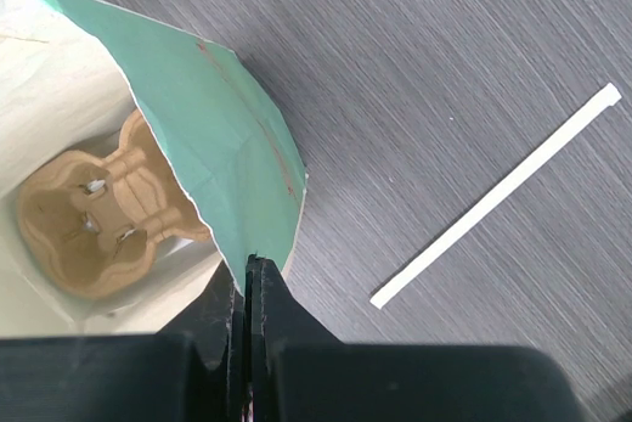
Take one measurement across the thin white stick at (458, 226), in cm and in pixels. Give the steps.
Physical size ≈ 24.3 cm
Edge pixels: (371, 303), (616, 89)
Size in pixels = sqrt((616 - 371)^2 + (303 - 89)^2) = 325 px
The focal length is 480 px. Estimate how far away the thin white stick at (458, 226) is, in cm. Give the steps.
Depth = focal length * physical size / size in pixels = 480 * 24.3 / 325 = 35.9 cm
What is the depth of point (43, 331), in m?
0.298
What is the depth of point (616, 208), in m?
0.363
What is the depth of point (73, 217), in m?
0.318
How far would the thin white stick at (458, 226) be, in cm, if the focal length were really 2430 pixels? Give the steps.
Depth = focal length * physical size / size in pixels = 2430 * 24.3 / 325 = 181.7 cm
